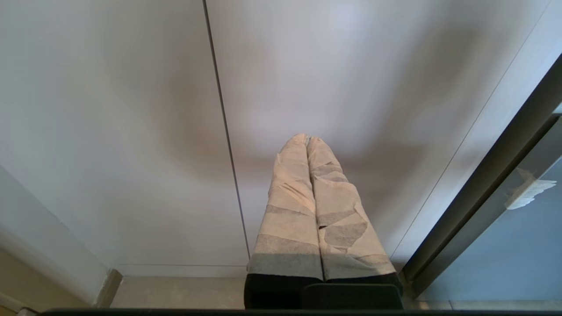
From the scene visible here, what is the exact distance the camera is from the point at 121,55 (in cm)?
41.9

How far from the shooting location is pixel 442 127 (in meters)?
0.54

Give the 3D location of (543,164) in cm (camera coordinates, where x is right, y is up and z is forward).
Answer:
(46.2, -0.9, 50.5)

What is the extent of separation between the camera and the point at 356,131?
1.779ft

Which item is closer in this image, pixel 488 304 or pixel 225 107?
pixel 225 107

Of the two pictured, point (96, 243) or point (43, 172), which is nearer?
point (43, 172)

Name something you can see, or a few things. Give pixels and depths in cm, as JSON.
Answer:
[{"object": "cabinet doors", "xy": [131, 131], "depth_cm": 52.6}]

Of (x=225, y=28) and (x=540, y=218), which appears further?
(x=540, y=218)

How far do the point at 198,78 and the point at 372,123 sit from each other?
1.038 ft

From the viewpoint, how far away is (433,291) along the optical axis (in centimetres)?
97.4

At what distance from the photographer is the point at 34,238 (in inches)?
26.44

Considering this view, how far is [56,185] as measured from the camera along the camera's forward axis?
0.64 meters

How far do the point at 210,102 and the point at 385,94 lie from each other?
0.971ft

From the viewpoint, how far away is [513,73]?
0.46m

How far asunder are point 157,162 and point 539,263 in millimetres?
1045

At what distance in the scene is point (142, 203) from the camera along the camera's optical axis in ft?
2.29

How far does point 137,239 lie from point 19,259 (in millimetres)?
259

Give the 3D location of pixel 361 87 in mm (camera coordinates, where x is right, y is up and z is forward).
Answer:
(127, 120, 469)
